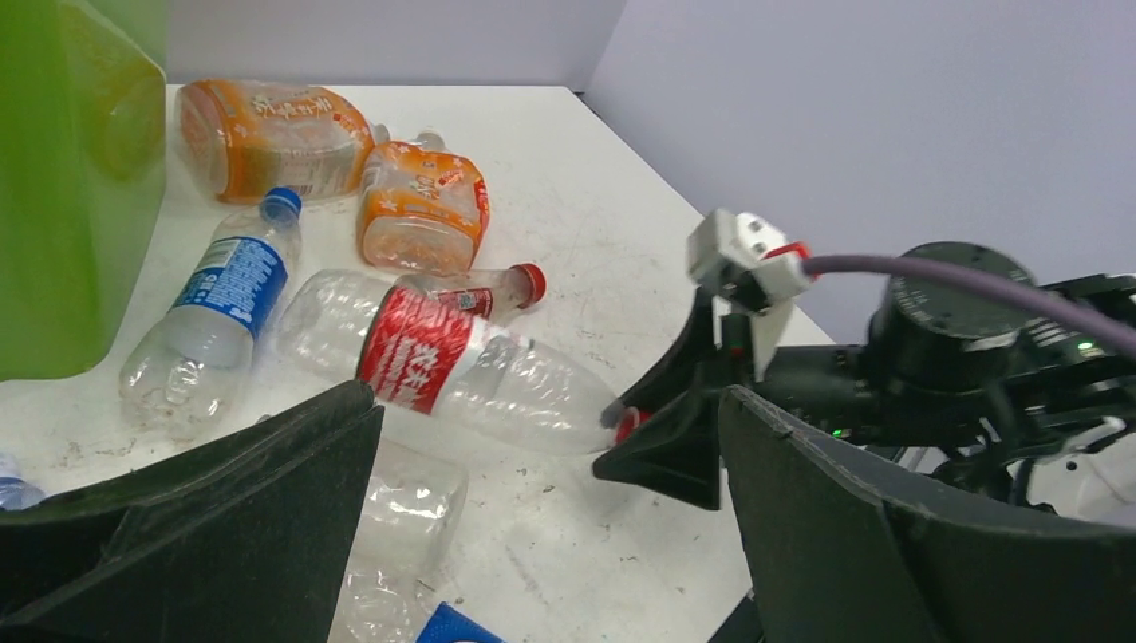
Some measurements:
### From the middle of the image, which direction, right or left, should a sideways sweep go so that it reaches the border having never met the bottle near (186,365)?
right

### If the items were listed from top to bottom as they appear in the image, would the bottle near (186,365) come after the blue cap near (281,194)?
yes

